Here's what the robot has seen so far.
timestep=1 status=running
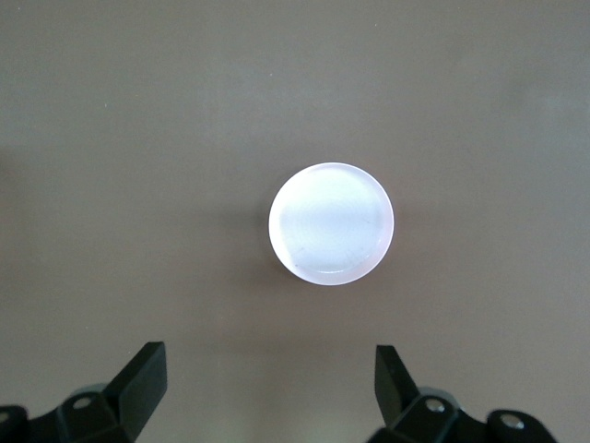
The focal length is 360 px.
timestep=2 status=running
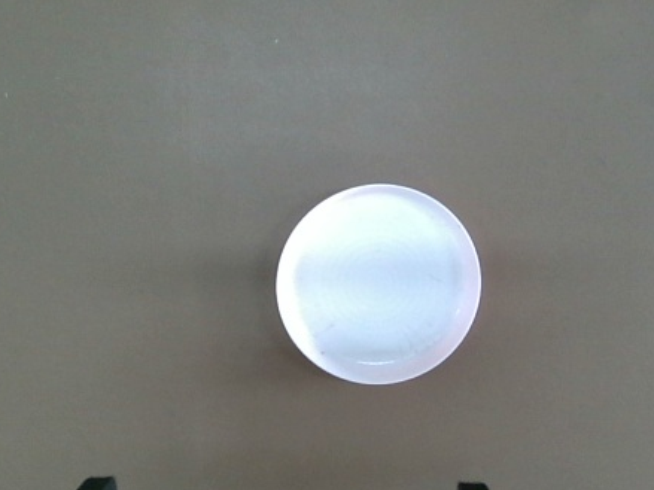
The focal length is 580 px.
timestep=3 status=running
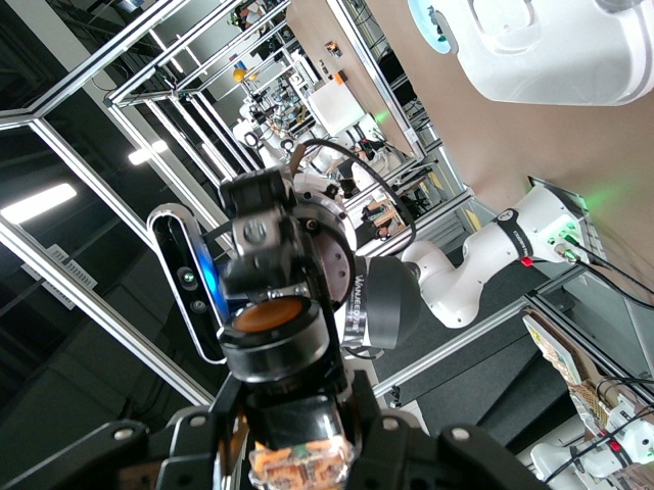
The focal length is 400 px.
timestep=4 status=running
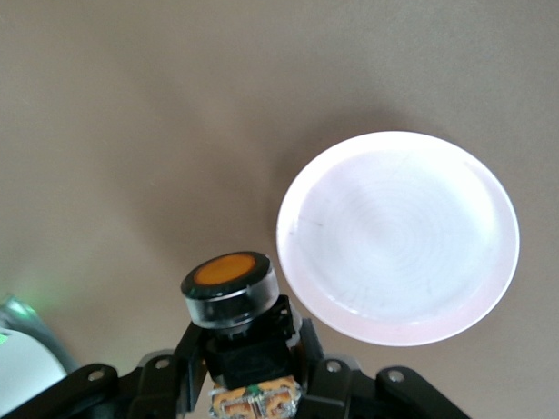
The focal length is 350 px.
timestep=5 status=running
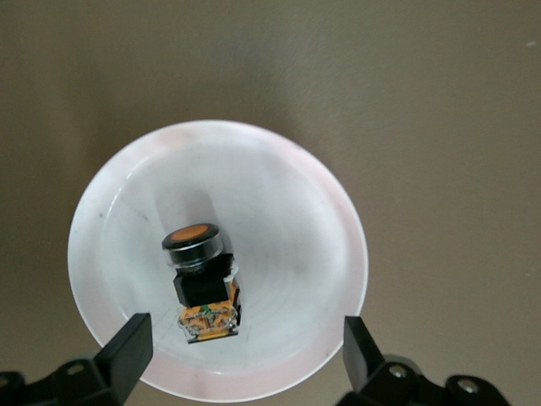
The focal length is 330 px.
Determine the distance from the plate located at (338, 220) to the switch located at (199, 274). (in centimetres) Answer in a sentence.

The plate located at (338, 220) and the switch located at (199, 274) are 9.2 cm apart.

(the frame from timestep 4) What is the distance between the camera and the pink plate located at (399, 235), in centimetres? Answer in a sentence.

The camera is separated from the pink plate located at (399, 235) by 29.3 cm.

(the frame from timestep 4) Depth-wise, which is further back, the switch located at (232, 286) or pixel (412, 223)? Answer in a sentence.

Of the switch located at (232, 286) and pixel (412, 223), the camera is farther from pixel (412, 223).

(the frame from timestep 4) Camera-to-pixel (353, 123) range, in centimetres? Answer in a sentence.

The distance between the lens and pixel (353, 123) is 27.9 cm.

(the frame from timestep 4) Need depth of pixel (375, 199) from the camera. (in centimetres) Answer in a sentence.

The depth of pixel (375, 199) is 28.9 cm.

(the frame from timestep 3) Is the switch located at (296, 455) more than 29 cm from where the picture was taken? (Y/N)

N.

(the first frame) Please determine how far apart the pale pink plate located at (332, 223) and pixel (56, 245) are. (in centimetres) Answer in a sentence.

Going straight from the pale pink plate located at (332, 223) to pixel (56, 245) covers 42.8 cm.

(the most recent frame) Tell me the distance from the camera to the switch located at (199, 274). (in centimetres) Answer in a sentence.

The switch located at (199, 274) is at a depth of 19.4 cm.

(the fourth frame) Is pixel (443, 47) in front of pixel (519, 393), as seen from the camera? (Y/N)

Y.

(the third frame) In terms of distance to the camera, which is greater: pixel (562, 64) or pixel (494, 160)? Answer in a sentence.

Measured from the camera, the farther of pixel (562, 64) and pixel (494, 160) is pixel (494, 160).

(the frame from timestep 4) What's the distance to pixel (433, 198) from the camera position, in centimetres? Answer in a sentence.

Pixel (433, 198) lies at roughly 27.5 cm from the camera.

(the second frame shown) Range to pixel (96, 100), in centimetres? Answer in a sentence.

The camera is separated from pixel (96, 100) by 51.6 cm.

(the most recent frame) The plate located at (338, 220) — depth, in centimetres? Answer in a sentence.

The distance from the camera to the plate located at (338, 220) is 20.7 cm.

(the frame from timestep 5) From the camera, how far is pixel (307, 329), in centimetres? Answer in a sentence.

The camera's distance to pixel (307, 329) comes out to 22.5 cm.

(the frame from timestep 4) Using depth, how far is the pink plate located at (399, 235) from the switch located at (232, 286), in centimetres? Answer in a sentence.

The real-world distance between the pink plate located at (399, 235) and the switch located at (232, 286) is approximately 20.7 cm.

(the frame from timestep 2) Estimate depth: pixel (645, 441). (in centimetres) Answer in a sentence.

The distance between the lens and pixel (645, 441) is 56.3 cm.

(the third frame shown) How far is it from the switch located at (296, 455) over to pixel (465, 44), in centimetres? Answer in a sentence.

The switch located at (296, 455) and pixel (465, 44) are 54.9 cm apart.

